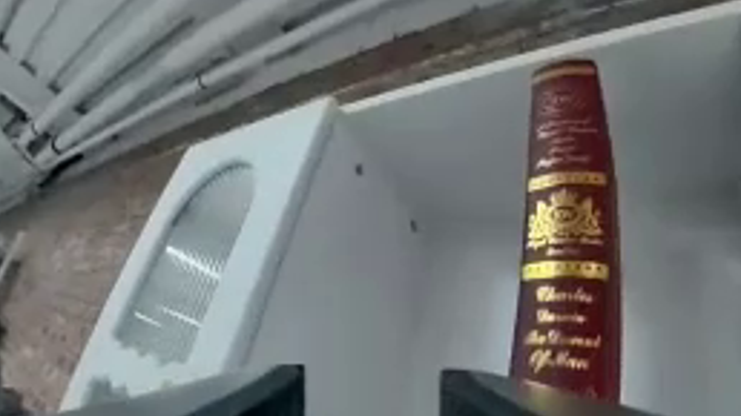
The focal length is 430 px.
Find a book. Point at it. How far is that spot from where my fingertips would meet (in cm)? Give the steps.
Where the fingertips would meet: pixel (346, 370), depth: about 10.7 cm
Book: pixel (567, 222), depth: about 23.3 cm
Ahead = object depth - fingertip depth = 23.3 - 10.7 = 12.6 cm
Right of the fingertips: about 11.7 cm
Down from the fingertips: about -2.1 cm
Straight-line distance = sqrt(ahead^2 + right^2 + down^2) = sqrt(12.6^2 + 11.7^2 + (-2.1)^2) = 17.3 cm
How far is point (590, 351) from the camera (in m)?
0.19
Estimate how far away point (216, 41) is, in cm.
129.2
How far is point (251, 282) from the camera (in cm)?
35.3
